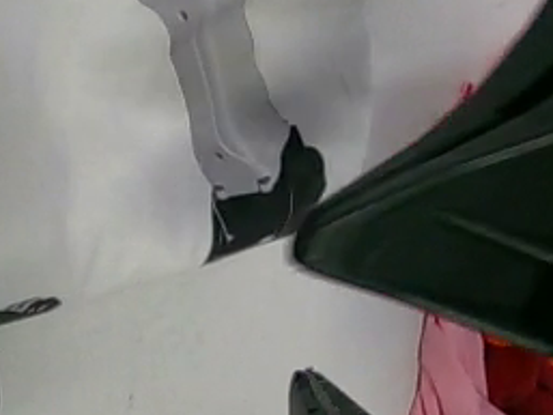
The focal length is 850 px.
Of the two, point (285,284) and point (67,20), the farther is point (285,284).
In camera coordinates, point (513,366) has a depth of 59 cm.
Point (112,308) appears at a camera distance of 31 cm.
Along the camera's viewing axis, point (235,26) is 29 cm out.
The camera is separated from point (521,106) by 22 cm.
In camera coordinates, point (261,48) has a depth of 30 cm.
